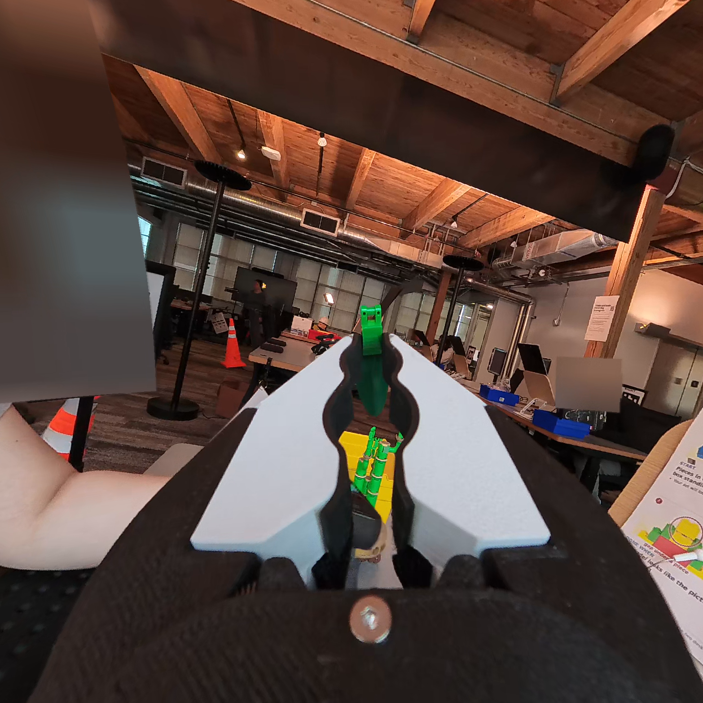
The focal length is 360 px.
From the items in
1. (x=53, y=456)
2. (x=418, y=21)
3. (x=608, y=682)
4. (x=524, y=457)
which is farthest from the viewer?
(x=418, y=21)

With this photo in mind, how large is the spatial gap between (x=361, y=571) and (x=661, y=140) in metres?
3.86

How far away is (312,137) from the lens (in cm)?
504.7

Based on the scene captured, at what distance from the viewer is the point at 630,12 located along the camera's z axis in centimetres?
224.1

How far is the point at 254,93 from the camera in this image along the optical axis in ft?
9.00

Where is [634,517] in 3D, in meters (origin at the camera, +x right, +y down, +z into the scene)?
(0.324, 0.190, 0.379)

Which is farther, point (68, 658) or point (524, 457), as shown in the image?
point (524, 457)

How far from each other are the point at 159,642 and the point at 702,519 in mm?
480

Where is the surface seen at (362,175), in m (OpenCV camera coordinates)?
(0.190, -2.389, 5.090)

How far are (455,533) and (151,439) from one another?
9.112 ft

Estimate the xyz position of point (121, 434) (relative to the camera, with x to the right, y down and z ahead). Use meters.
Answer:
(-1.470, 0.551, 2.444)

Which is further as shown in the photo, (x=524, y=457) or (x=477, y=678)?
(x=524, y=457)

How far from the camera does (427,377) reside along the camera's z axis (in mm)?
105

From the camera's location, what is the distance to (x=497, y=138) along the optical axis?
9.552 ft

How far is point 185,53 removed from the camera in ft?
8.92

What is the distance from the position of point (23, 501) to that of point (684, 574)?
65.1 cm

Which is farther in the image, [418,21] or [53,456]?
[418,21]

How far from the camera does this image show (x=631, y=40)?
2.22 metres

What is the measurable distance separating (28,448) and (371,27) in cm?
341.8

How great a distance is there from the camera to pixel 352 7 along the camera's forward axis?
8.894ft

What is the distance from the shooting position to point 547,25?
261.1 centimetres

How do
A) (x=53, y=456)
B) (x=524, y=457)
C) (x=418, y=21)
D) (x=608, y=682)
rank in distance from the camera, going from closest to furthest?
(x=608, y=682) < (x=524, y=457) < (x=53, y=456) < (x=418, y=21)

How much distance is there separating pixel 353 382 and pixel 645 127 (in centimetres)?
432.9
